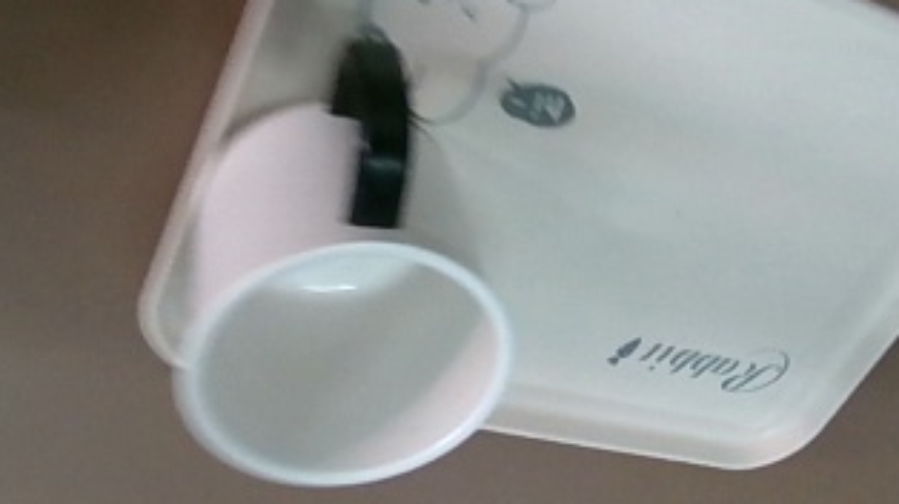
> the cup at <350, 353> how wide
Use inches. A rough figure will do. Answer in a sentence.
The breadth of the cup at <350, 353> is about 3 inches.
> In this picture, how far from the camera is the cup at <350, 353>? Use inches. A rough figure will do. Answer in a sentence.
The estimated depth of the cup at <350, 353> from the camera is 15 inches.
